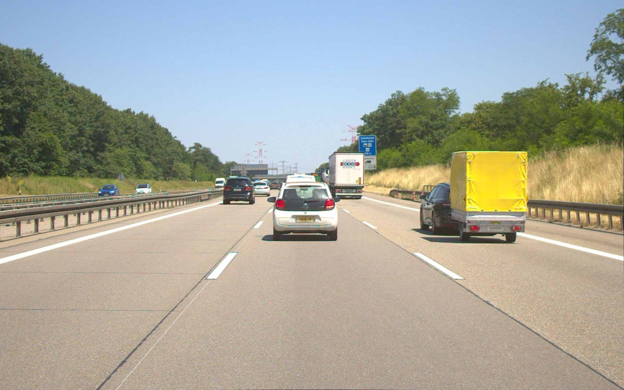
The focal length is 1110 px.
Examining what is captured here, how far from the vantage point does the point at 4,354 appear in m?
9.67

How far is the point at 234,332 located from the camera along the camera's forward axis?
11169 mm

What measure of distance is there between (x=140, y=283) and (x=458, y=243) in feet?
40.7

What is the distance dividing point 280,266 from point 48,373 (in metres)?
11.0

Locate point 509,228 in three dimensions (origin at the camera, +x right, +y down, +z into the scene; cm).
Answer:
(460, 86, 2570)

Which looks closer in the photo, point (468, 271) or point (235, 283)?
point (235, 283)

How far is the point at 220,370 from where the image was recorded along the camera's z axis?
901cm

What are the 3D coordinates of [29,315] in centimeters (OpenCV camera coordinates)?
(-310, 137, 1232)

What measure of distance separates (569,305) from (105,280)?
6945mm

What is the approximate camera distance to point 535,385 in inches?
327

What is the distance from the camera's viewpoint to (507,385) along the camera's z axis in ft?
27.6

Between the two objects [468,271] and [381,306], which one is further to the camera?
[468,271]

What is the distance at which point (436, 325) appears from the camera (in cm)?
1180

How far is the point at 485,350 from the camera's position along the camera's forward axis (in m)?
10.2

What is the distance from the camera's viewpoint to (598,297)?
14879 millimetres

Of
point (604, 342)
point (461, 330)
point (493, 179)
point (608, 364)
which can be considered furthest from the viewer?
point (493, 179)

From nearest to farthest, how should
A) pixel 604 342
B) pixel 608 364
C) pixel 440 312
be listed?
pixel 608 364
pixel 604 342
pixel 440 312

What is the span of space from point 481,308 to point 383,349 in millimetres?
3518

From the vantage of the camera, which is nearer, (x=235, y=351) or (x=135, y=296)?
(x=235, y=351)

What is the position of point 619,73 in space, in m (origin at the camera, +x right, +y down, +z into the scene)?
(20.97, -7.86, 75.28)

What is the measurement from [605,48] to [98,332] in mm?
69062

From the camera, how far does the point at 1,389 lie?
8.16m

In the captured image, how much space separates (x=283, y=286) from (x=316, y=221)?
32.9ft
